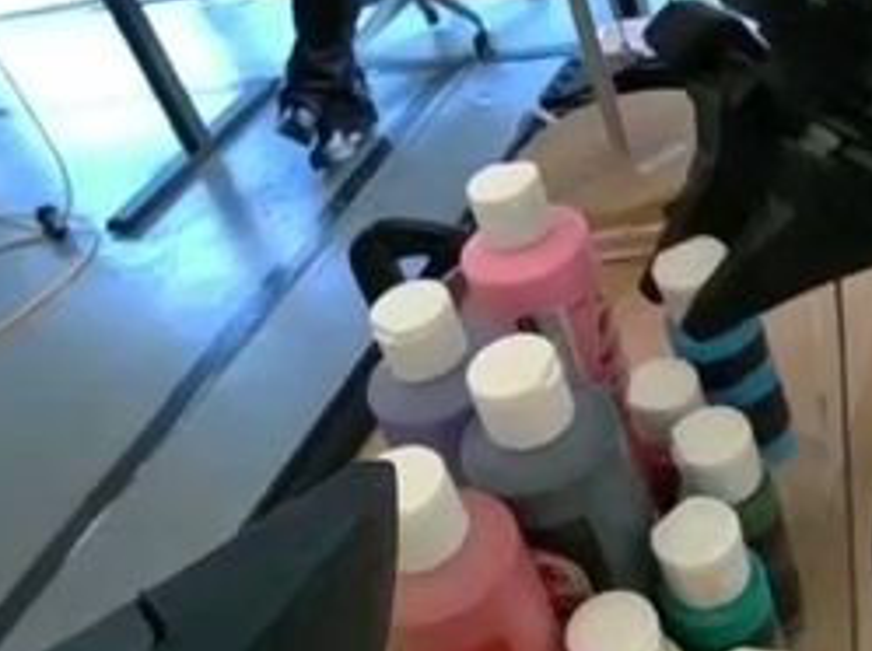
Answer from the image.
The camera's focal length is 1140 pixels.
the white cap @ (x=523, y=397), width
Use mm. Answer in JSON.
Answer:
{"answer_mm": 26}
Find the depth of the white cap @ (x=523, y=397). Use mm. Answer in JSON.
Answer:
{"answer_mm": 318}
